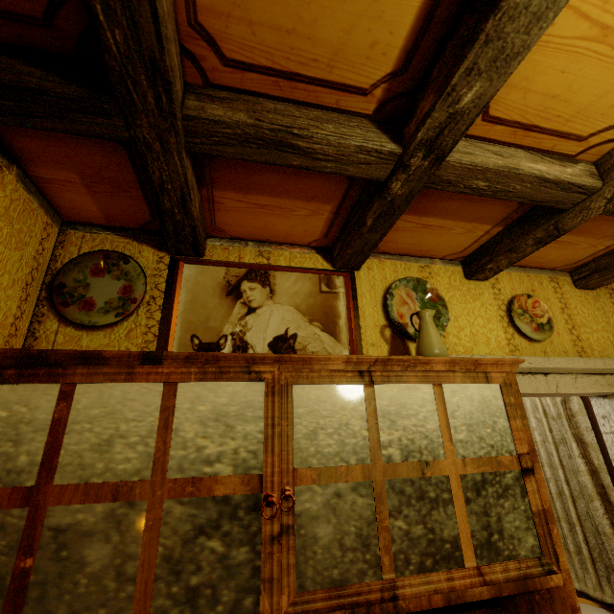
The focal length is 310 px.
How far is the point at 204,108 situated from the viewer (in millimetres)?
871

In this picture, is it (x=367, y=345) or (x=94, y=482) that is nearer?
(x=94, y=482)

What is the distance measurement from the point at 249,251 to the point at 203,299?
1.17 ft

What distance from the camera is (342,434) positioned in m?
0.94

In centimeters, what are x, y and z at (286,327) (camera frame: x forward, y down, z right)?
(150, 10, -10)

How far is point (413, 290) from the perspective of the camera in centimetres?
174

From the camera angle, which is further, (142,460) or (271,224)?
(271,224)

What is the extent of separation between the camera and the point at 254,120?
896mm

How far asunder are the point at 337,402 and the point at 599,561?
329 centimetres

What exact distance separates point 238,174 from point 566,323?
2123 mm

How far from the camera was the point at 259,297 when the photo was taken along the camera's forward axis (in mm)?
1525

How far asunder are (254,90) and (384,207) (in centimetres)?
62

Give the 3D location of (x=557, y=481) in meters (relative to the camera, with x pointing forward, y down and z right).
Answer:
(2.88, 1.63, 2.35)

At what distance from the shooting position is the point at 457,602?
84cm

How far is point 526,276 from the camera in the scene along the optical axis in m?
2.00

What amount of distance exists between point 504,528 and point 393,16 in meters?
1.46

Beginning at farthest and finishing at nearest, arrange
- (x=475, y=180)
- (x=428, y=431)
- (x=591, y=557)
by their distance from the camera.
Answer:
(x=591, y=557), (x=475, y=180), (x=428, y=431)

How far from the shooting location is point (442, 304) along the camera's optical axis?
172 cm

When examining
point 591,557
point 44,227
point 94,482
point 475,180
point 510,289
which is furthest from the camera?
point 591,557

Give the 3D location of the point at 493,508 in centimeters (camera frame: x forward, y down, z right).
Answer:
(96, 63, 58)

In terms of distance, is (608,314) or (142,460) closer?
(142,460)

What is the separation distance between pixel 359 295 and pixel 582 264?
1.57 metres

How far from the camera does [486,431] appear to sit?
105cm
